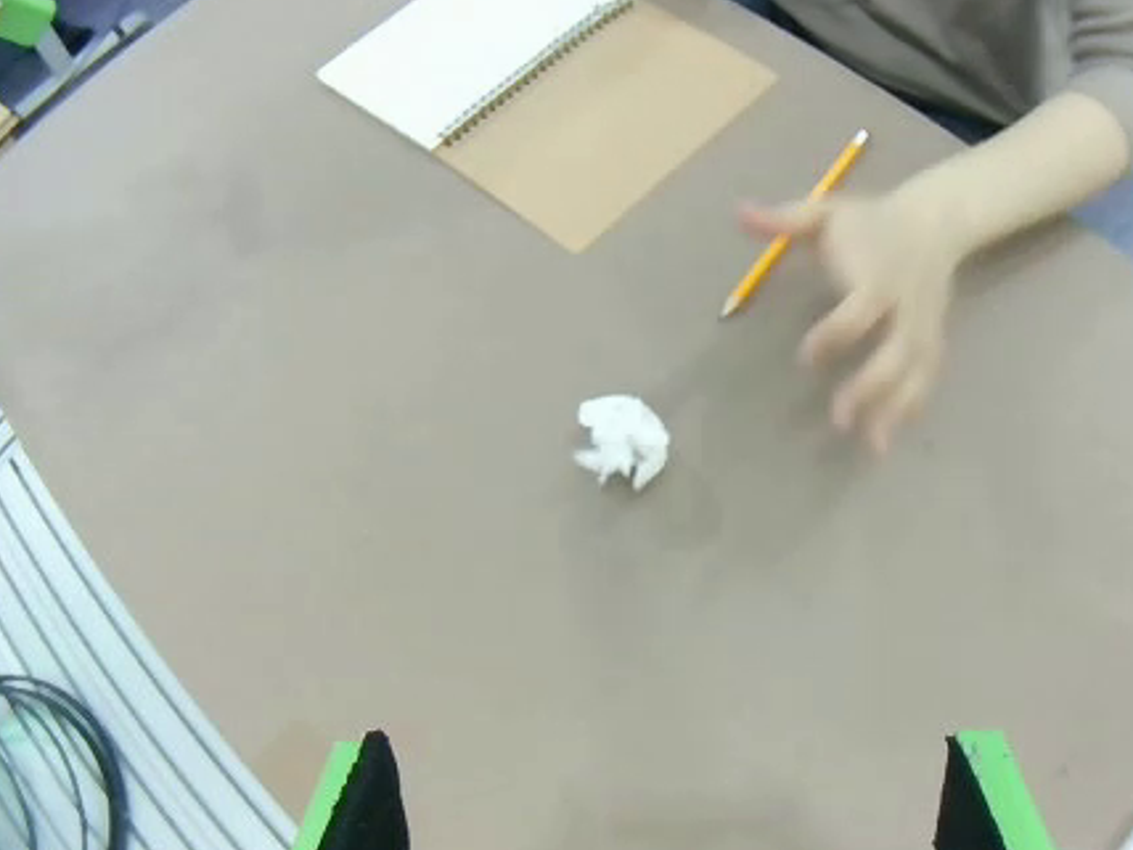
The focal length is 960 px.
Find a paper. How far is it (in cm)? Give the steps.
Pixel: (628, 438)
Opposite edges: (620, 474), (625, 394)
Size in pixels = sqrt((625 - 620)**2 + (474 - 394)**2) = 80 px
Actual size ~ 4.2 cm
Distance from the camera = focal length * actual size / size in pixels = 960 * 4.2 / 80 = 50.4 cm
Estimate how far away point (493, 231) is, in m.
0.591
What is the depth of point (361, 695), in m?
0.483
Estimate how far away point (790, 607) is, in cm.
50.1
